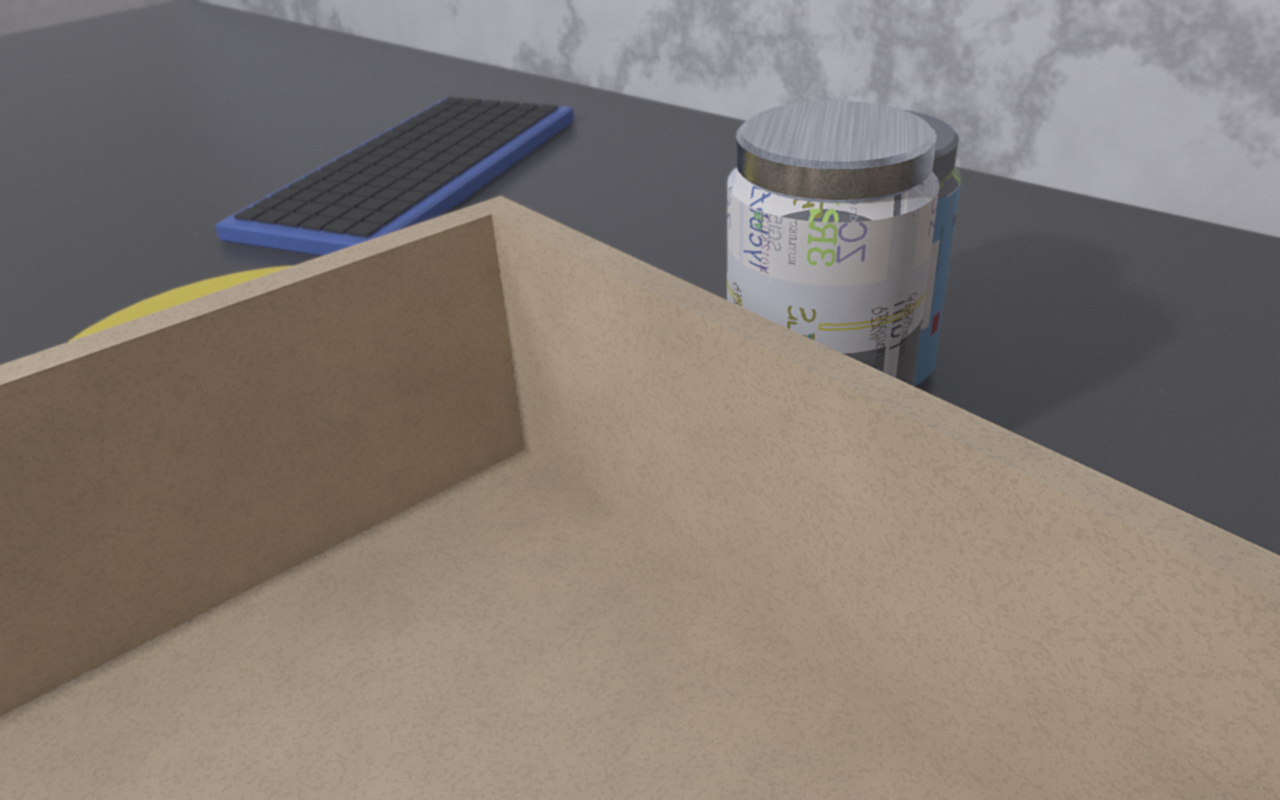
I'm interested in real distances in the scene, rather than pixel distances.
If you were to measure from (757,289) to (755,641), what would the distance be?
0.129 metres

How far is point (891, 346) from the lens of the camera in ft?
1.220

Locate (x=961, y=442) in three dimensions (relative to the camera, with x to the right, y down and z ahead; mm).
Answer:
(82, 11, 250)

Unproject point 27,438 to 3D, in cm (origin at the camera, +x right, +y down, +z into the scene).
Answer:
(-19.3, 1.2, 30.8)

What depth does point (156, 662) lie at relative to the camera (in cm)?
35.6

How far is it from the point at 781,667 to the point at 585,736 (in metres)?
0.072

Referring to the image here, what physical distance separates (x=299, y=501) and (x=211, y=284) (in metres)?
0.265

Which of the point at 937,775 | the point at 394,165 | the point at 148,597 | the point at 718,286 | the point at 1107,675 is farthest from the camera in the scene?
the point at 394,165

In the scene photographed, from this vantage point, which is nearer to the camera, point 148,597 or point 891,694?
point 891,694

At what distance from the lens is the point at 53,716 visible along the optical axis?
338mm

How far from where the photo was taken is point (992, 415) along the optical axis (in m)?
0.465

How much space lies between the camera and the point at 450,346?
403 mm

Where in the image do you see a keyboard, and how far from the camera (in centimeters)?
(397, 176), 72.4 centimeters

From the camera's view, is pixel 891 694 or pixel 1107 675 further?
pixel 891 694

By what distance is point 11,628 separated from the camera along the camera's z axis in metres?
0.329

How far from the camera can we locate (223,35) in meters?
1.217

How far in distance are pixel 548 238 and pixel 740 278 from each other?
0.075 m

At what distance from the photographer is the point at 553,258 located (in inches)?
14.47
